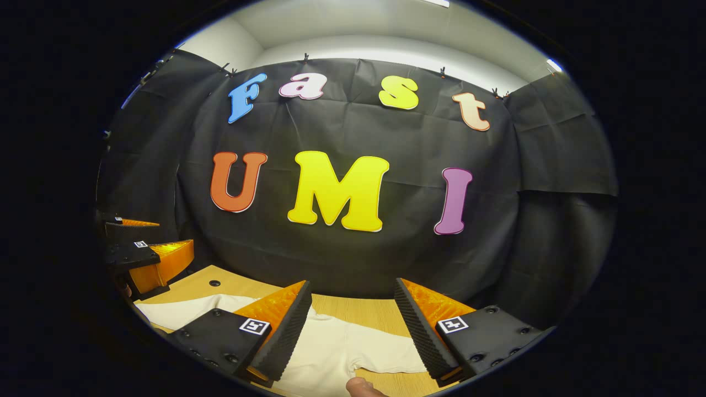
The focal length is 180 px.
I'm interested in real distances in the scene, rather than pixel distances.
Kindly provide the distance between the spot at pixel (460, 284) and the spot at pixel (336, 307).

0.615 m.

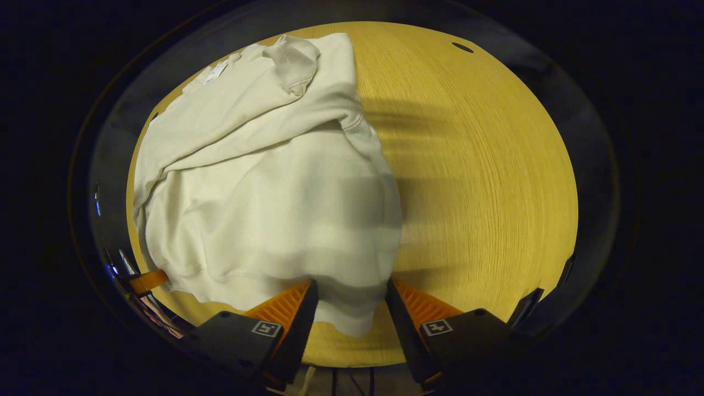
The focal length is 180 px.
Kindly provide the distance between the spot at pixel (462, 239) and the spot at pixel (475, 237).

0.016 m.

